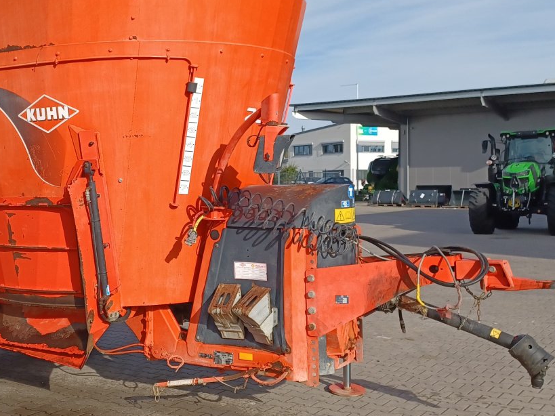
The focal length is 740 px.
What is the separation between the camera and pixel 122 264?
4.93 meters

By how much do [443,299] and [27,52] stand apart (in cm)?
689

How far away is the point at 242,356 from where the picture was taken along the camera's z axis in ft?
15.7

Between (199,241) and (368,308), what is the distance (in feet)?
3.97

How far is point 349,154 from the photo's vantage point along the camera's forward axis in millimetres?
50987

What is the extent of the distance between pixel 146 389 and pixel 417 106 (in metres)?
29.7

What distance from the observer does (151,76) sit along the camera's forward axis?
482 cm

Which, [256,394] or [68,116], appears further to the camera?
[256,394]

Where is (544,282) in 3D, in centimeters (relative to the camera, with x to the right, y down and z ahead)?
(175, 49, 523)

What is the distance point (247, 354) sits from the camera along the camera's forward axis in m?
4.77

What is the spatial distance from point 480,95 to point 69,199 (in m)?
28.7

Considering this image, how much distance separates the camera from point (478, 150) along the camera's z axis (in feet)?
111

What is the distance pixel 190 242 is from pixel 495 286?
2082mm

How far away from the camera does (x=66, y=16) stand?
15.6 ft

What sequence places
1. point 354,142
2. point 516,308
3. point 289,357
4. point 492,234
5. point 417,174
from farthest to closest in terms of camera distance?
point 354,142
point 417,174
point 492,234
point 516,308
point 289,357

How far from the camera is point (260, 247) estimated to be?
4.79 m

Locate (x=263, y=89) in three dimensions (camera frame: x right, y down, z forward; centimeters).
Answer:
(-10, -87, 540)

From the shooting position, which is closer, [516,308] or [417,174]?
[516,308]

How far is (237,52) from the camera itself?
16.7 feet

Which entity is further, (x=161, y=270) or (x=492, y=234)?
(x=492, y=234)

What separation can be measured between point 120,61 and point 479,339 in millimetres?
4795

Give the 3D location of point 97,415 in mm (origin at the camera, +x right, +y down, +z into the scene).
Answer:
(-1296, 1503, 5270)

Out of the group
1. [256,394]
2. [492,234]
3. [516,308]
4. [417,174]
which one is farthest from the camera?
[417,174]
